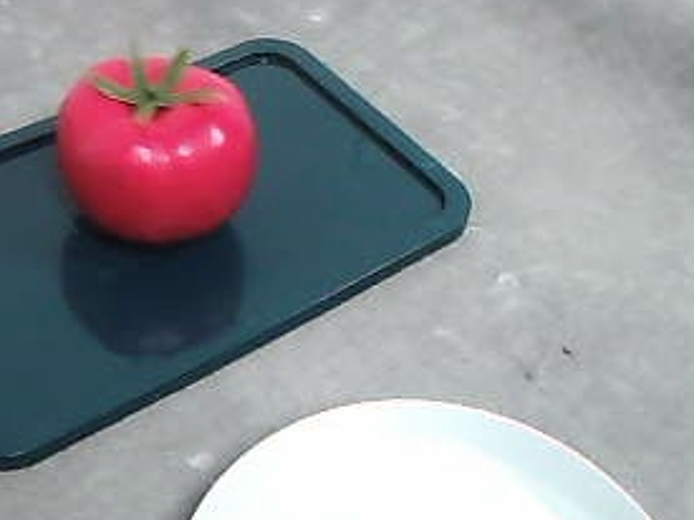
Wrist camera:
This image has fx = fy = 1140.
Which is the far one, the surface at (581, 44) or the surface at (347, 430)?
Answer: The surface at (581, 44), by depth.
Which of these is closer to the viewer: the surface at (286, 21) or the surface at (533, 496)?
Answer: The surface at (533, 496), I think.
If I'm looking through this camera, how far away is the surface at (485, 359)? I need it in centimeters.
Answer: About 49.2 cm from the camera.
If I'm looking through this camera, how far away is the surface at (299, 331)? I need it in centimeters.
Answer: About 48.8 cm.
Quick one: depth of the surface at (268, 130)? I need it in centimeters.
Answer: I'd say 57.9 cm.
